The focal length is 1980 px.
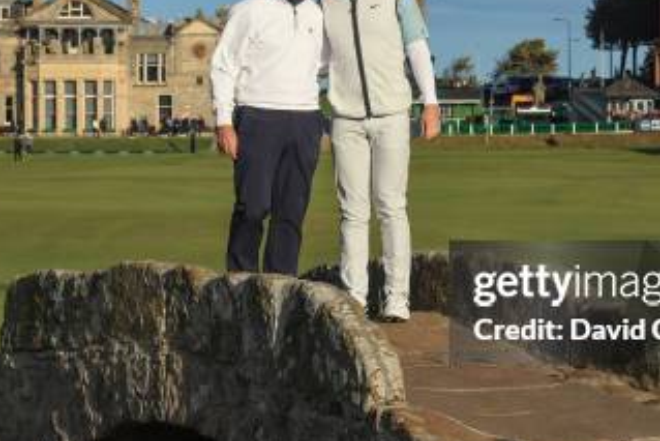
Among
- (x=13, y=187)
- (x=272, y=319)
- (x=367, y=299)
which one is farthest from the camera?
(x=13, y=187)

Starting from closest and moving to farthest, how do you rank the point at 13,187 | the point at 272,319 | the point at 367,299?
1. the point at 272,319
2. the point at 367,299
3. the point at 13,187

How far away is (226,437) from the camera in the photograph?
1245cm

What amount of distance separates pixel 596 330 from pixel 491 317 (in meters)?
0.78

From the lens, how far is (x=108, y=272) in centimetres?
1383

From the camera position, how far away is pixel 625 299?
13.1 meters

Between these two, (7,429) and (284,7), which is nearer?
(284,7)

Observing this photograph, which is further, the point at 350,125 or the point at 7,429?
the point at 7,429

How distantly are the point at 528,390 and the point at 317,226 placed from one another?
1152 inches

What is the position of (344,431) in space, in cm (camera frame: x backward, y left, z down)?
(-1108, -8, 117)

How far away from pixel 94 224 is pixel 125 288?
1129 inches

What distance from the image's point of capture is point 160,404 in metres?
13.1

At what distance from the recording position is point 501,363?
13.0 m

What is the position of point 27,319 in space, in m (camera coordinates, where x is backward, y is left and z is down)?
(-15.04, 2.29, 0.75)

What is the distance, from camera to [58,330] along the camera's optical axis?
1457 centimetres

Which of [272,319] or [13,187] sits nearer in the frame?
[272,319]

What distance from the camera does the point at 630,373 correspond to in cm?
1300

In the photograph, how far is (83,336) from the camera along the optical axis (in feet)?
46.7

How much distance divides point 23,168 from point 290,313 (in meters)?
66.6

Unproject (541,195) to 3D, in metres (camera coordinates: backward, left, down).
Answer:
(-52.18, -5.56, -0.65)

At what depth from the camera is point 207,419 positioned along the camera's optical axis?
41.6ft

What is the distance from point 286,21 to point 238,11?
0.33 m

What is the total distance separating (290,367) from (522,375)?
1.83m
